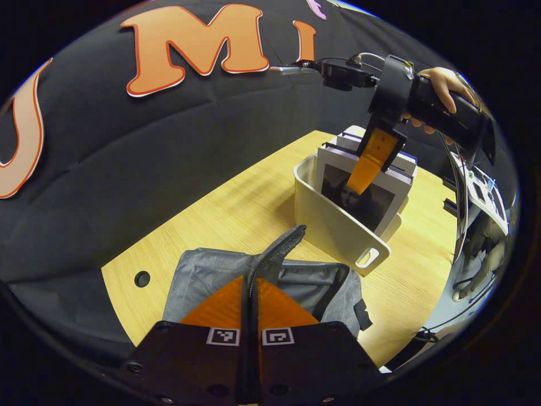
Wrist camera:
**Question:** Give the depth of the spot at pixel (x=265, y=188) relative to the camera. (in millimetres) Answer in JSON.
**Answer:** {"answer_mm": 579}

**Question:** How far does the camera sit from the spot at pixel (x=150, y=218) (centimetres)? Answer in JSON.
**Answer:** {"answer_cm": 43.8}

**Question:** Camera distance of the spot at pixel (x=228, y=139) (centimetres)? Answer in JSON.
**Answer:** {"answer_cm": 49.3}

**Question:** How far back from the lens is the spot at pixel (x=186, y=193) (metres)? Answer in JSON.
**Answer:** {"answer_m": 0.495}

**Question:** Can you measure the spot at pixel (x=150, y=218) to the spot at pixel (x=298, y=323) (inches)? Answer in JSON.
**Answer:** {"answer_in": 20.3}

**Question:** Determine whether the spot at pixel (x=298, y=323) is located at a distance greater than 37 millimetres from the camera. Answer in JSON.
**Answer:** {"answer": true}

